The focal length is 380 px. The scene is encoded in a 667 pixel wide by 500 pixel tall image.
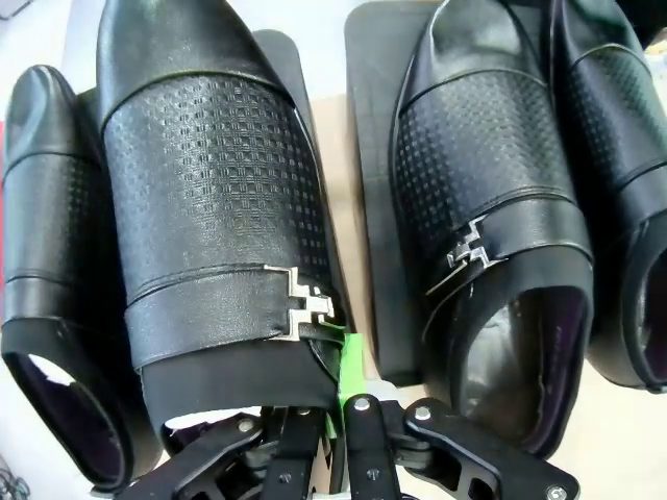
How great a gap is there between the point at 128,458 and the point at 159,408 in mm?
117

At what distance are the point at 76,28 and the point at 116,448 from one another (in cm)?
197.9

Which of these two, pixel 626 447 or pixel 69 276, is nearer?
pixel 69 276

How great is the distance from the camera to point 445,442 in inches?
3.62

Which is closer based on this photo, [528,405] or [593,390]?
[528,405]

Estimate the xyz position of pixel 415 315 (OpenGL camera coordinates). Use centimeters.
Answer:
(5.1, -3.8, -23.8)

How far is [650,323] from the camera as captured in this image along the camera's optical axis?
19.5 cm

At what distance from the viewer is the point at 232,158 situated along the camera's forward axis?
11.9 centimetres

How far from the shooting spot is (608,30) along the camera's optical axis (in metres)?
0.156

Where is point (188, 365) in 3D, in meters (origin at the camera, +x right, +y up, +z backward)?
(-0.044, -0.032, -0.103)

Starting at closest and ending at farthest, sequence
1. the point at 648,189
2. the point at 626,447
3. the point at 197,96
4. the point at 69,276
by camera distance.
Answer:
the point at 197,96 → the point at 648,189 → the point at 69,276 → the point at 626,447

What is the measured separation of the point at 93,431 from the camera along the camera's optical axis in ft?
0.649

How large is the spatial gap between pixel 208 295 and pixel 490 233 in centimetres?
11.0

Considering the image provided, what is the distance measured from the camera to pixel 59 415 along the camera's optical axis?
0.592 ft

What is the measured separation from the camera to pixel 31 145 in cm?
16.4

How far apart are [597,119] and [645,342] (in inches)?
6.24

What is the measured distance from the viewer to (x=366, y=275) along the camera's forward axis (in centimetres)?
24.2

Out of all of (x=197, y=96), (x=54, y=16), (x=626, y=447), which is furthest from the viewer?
(x=54, y=16)

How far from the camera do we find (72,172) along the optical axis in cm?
17.6

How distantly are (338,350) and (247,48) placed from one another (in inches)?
4.77

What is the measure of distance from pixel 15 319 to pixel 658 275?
14.99 inches

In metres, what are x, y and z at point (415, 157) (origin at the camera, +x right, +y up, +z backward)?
(0.040, 0.050, -0.187)

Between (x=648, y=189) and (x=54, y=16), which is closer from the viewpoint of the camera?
(x=648, y=189)
